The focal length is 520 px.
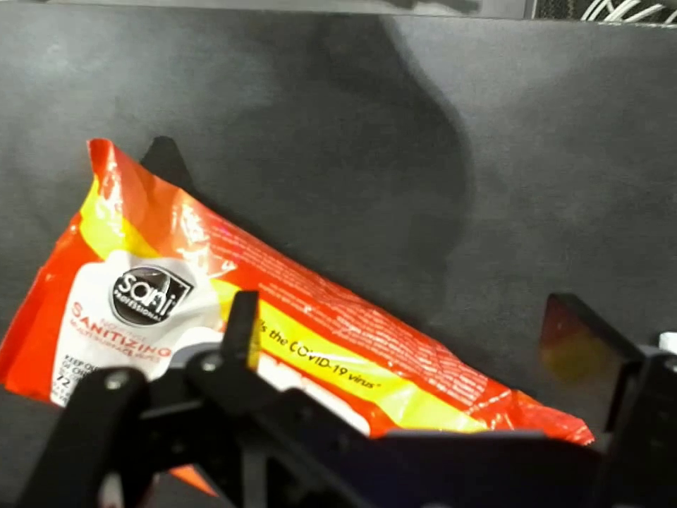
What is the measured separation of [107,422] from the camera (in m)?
0.091

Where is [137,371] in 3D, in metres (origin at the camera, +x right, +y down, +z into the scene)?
(-0.042, 0.024, 0.105)

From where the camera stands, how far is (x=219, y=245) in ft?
0.837

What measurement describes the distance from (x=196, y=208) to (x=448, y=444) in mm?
202

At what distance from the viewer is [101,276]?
236 millimetres

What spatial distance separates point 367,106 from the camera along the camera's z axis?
0.266 metres

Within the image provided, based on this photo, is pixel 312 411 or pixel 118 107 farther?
pixel 118 107

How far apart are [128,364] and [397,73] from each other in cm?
19.9

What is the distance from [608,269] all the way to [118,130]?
0.902 ft

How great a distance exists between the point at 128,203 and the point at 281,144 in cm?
8.4

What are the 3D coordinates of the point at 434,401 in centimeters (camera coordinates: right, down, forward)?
(4.8, 7.4, 26.1)

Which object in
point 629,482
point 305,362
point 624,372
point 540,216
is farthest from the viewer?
point 540,216

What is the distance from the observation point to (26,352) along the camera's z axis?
26.8cm

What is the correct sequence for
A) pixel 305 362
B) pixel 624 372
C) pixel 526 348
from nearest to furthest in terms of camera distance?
pixel 624 372 < pixel 305 362 < pixel 526 348

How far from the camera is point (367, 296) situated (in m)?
0.296

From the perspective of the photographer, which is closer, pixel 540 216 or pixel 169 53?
pixel 169 53

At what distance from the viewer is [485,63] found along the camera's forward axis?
25.9 centimetres

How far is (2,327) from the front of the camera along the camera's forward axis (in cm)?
30.6

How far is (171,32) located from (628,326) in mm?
292

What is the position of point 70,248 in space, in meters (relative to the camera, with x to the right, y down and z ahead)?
(-0.131, -0.003, 0.246)

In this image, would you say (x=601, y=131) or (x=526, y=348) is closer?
(x=601, y=131)

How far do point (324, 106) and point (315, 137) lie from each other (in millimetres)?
16

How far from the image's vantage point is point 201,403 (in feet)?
0.343
